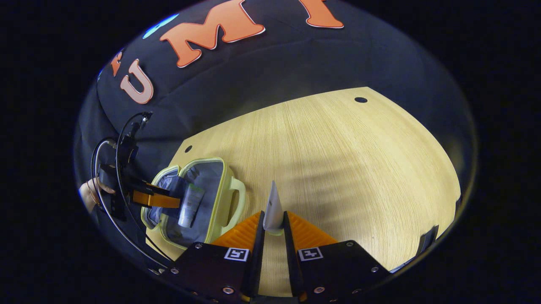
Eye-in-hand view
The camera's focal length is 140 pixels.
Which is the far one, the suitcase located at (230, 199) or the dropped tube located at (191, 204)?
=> The dropped tube lies farther out.
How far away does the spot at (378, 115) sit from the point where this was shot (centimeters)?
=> 34.0 cm from the camera.
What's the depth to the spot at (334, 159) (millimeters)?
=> Estimated at 306 mm.
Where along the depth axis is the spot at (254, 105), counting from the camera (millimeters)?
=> 556 mm or so.
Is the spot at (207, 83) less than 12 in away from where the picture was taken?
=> no
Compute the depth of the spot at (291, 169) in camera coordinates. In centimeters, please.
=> It's about 33.1 cm away.
